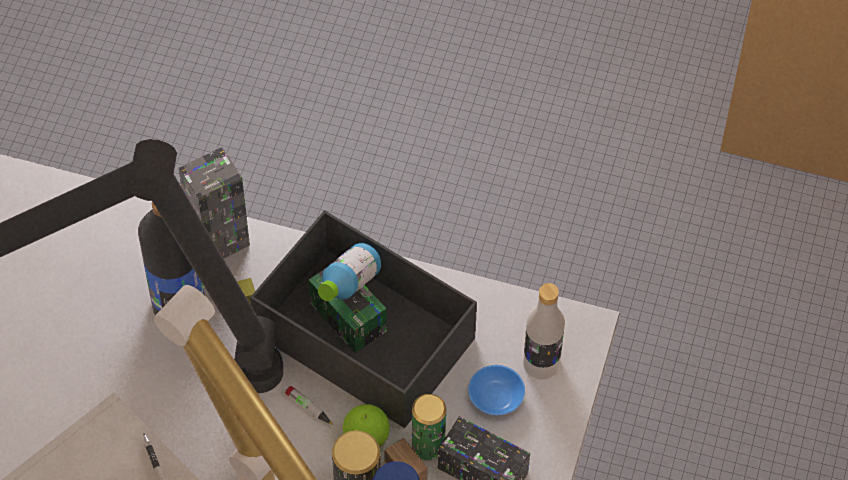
* **depth of the surface at (343, 59) (metres):** 4.9
* **the marker located at (307, 404) observed depth (metres):** 3.6
* **the can located at (428, 426) distance from lens (metres):** 3.5
* **the bottle located at (349, 272) range from camera (metres):** 3.6
